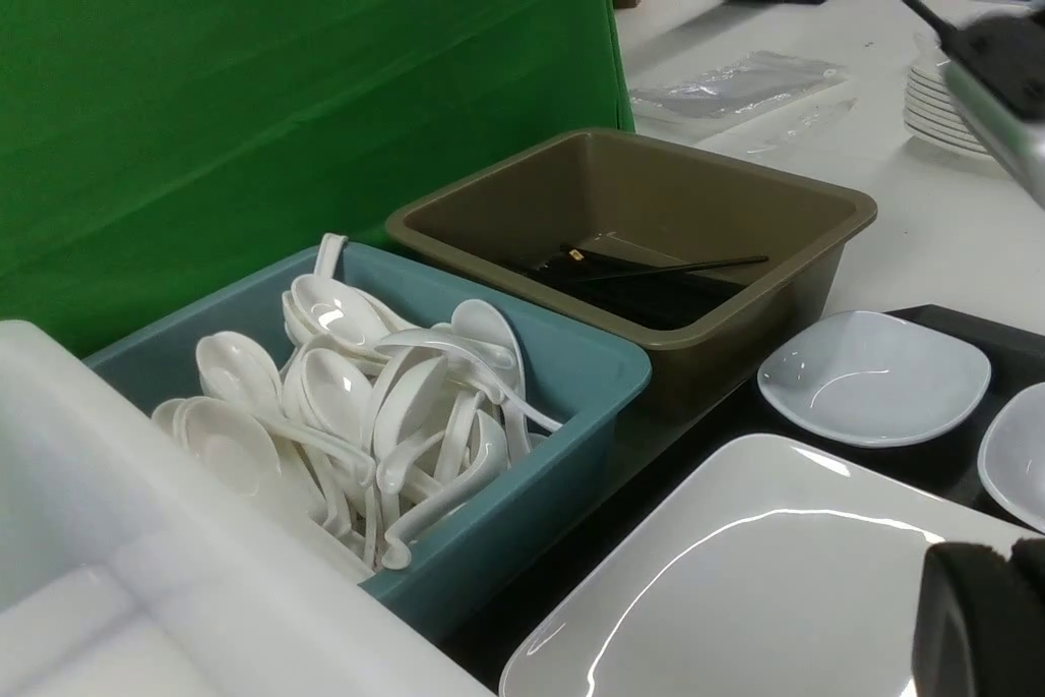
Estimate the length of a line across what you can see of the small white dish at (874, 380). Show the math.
Real span: about 12.8 cm
Opposite edges: (776, 350), (970, 412)
Span in pixels = sqrt((970 - 776)^2 + (412 - 350)^2) = 204 px
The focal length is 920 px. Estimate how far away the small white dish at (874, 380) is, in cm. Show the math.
Distance = focal length * real span / span in pixels = 920 * 12.8 / 204 = 57.7 cm
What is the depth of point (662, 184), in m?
0.749
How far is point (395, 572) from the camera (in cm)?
39.8
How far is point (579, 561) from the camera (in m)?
0.506
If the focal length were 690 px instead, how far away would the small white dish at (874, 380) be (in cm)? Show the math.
Distance = focal length * real span / span in pixels = 690 * 12.8 / 204 = 43.3 cm
